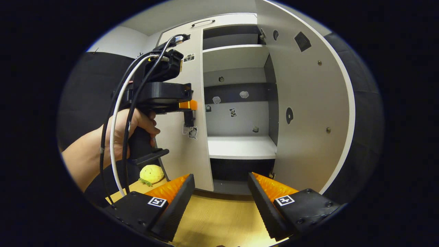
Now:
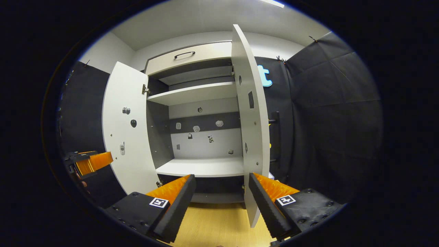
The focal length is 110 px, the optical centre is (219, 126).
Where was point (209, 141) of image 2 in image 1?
[230, 115]
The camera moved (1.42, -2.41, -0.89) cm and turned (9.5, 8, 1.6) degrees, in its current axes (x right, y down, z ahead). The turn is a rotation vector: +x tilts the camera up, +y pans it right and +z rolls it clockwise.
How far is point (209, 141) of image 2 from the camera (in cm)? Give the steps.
Match in image 1: (230, 115)
Lens distortion: small
Corrected for the turn = (230, 115) rotated by (-9.5, -8, -1.6) degrees = (215, 133)
Shift in y = 133 - 141 = -8 px, too small to triangulate
Depth ≈ 25.2 cm
